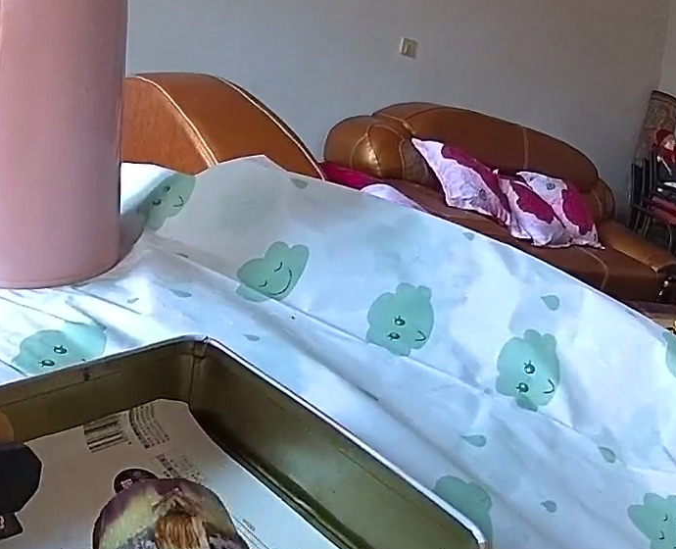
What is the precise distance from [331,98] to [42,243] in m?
2.51

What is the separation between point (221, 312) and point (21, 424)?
0.537 feet

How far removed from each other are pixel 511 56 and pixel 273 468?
344.1 cm

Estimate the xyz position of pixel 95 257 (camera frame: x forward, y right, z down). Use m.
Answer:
(0.386, -0.162, -0.015)

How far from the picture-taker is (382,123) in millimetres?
2672

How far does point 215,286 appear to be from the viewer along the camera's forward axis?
388 mm

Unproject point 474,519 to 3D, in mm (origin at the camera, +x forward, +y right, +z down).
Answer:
(237, 62, 98)

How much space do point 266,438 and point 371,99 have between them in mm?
2776

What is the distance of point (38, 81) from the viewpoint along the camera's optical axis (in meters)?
0.32

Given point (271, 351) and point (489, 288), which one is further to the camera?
point (489, 288)

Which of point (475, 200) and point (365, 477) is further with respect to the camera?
point (475, 200)

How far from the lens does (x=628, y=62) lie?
12.449 ft

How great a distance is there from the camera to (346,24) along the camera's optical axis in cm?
263.5

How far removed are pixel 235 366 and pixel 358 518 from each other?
76 millimetres

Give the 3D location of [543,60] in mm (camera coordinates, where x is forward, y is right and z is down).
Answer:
(3346, 1284, -1320)

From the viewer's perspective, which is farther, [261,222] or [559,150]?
[559,150]

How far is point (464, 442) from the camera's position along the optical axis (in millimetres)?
299

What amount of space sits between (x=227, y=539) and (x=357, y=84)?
2836 millimetres

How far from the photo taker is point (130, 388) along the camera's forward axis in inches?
8.90

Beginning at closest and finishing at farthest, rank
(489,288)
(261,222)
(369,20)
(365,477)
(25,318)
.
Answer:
(365,477), (25,318), (489,288), (261,222), (369,20)

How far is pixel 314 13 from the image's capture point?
2537mm

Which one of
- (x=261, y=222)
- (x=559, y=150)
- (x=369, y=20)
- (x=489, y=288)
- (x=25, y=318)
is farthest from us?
(x=559, y=150)

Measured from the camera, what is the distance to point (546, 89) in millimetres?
3425
